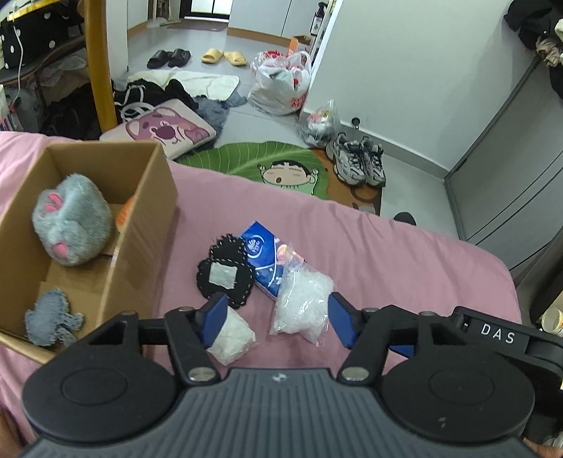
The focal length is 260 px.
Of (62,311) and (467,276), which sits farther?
(467,276)

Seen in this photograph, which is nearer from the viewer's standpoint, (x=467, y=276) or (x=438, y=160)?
(x=467, y=276)

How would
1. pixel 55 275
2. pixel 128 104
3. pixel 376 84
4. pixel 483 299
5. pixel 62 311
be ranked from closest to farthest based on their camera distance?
pixel 62 311 < pixel 55 275 < pixel 483 299 < pixel 128 104 < pixel 376 84

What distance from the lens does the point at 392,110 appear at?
1024 mm

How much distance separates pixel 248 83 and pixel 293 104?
0.382 meters

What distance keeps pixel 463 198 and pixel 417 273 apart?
1.123m

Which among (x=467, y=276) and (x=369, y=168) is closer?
(x=467, y=276)

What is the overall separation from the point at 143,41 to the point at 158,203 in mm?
2268

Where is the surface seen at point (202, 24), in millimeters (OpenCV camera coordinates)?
(-736, -2035, 1846)

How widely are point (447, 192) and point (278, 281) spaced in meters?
1.356

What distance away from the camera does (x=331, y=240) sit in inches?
11.66

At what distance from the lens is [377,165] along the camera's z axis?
99.9 cm

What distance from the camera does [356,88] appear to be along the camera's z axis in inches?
38.43

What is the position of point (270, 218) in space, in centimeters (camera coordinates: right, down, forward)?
(-0.9, -1.7, 29.4)

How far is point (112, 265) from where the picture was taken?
13.4cm

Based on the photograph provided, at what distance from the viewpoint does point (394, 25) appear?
0.693 m

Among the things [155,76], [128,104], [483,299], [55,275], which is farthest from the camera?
[155,76]

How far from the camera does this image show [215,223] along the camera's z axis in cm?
27.5

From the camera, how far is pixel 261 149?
1.003m

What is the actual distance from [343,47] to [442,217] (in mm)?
894

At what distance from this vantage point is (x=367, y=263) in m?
0.291

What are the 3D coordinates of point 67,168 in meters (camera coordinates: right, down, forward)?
(-0.224, -0.070, 0.204)

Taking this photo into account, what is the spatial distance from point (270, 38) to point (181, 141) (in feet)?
5.295
